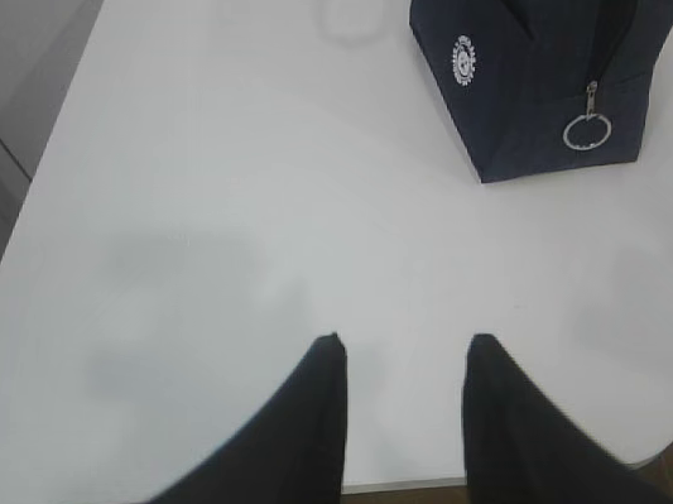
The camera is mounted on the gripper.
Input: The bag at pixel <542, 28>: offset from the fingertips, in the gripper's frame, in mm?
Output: Right 80 mm, then up 48 mm, then forward 267 mm
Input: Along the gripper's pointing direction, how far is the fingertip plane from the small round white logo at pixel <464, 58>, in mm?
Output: About 349 mm
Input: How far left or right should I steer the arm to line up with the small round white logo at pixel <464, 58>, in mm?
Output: Right 45 mm
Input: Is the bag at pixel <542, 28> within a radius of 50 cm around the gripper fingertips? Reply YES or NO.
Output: YES
